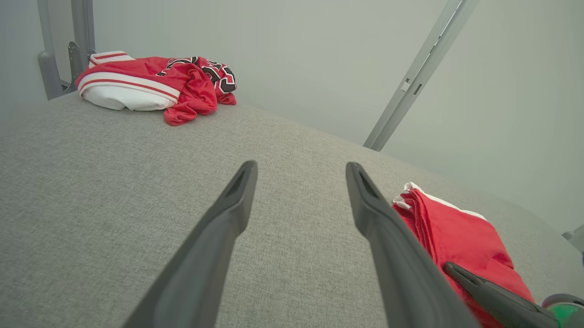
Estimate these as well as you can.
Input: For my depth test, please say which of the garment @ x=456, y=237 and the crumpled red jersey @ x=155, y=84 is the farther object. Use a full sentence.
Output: Looking at the garment @ x=456, y=237 and the crumpled red jersey @ x=155, y=84, the one further back is the crumpled red jersey.
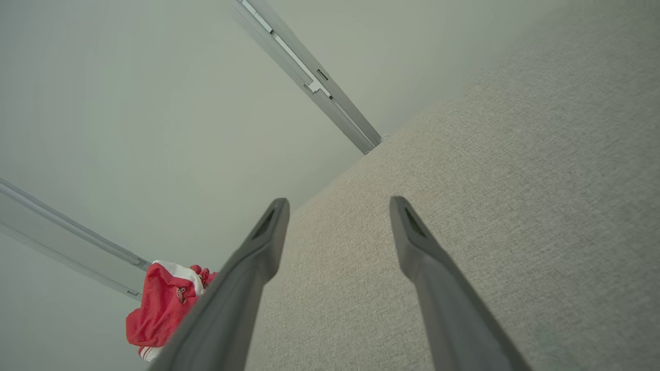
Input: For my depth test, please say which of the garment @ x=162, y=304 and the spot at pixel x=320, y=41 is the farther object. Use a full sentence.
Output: Looking at the garment @ x=162, y=304 and the spot at pixel x=320, y=41, the one further back is the spot at pixel x=320, y=41.
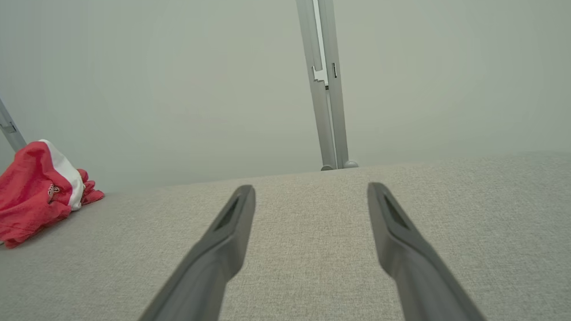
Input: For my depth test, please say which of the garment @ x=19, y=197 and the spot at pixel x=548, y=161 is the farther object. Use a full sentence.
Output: Looking at the garment @ x=19, y=197 and the spot at pixel x=548, y=161, the one further back is the garment @ x=19, y=197.
